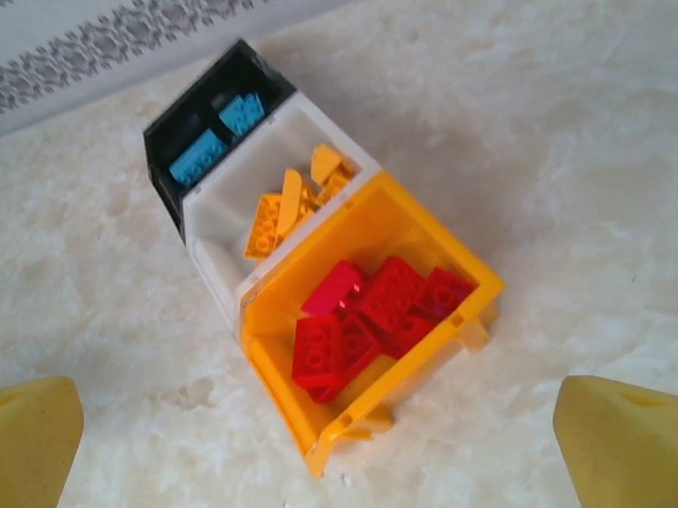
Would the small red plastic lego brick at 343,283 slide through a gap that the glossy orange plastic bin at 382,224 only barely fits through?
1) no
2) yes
2) yes
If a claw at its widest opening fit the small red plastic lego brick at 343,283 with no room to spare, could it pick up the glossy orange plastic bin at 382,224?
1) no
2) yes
1) no
